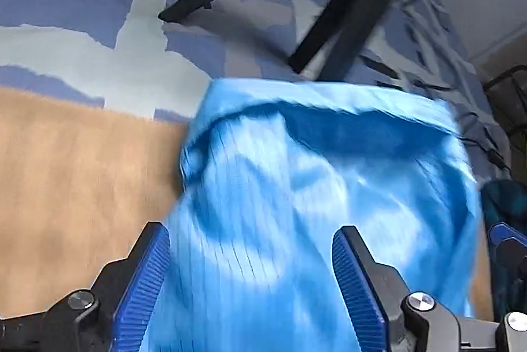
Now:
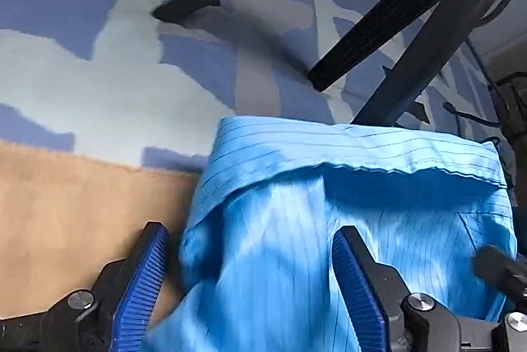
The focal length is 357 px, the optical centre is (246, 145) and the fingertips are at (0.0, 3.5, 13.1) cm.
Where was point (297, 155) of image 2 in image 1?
[262, 97]
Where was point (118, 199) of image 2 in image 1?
[136, 141]
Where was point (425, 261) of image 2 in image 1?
[392, 203]
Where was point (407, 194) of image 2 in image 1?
[365, 139]
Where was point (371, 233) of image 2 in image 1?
[335, 173]
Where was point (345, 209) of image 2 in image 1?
[308, 149]
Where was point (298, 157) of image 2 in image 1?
[262, 98]
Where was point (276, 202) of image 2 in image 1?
[247, 134]
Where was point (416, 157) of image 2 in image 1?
[359, 101]
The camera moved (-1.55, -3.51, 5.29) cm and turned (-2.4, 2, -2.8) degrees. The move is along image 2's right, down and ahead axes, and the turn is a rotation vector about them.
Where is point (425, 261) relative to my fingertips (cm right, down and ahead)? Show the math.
Same point in image 1: (392, 203)
Lens distortion: too large to triangulate
Depth ~ 15.4 cm
Right of the camera ~ 8.9 cm
Down from the camera ~ 5.7 cm
From the fingertips = (right, down, depth) - fingertips = (8.9, 5.7, 15.4) - (0.0, 3.5, 13.1) = (8.9, 2.2, 2.3) cm
Between the fingers? no
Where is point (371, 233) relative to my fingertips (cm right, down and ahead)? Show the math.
Same point in image 1: (335, 173)
Lens distortion: too large to triangulate
Depth ~ 14.3 cm
Right of the camera ~ 5.3 cm
Down from the camera ~ 3.8 cm
From the fingertips = (right, down, depth) - fingertips = (5.3, 3.8, 14.3) - (0.0, 3.5, 13.1) = (5.3, 0.3, 1.2) cm
Between the fingers? no
